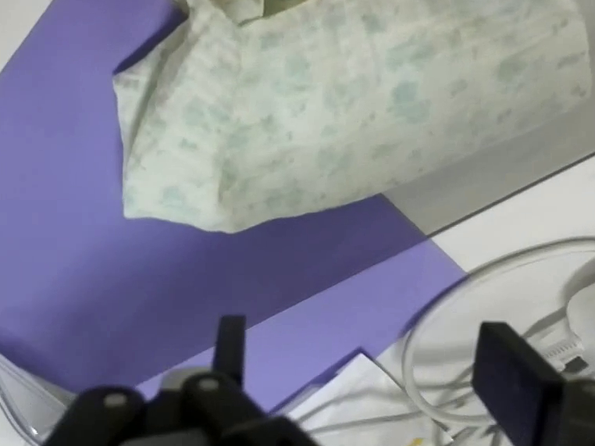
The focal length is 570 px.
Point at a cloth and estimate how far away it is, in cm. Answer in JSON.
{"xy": [293, 110], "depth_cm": 33.2}
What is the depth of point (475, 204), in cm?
39.0
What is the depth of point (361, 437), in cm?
49.2
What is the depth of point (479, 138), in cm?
36.3
